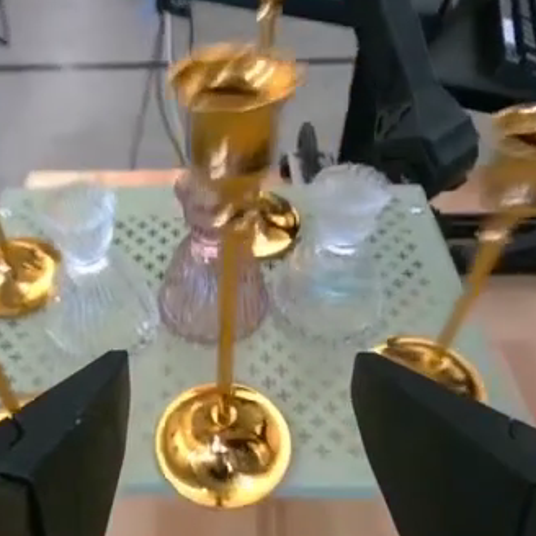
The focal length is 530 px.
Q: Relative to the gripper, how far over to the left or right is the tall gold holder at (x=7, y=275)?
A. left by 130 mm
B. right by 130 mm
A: A
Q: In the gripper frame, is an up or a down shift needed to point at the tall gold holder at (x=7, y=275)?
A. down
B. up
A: A
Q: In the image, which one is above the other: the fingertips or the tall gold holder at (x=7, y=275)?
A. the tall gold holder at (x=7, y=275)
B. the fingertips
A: A
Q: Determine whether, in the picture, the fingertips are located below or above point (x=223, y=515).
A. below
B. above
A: B
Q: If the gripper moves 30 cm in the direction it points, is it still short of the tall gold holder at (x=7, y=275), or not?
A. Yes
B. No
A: B
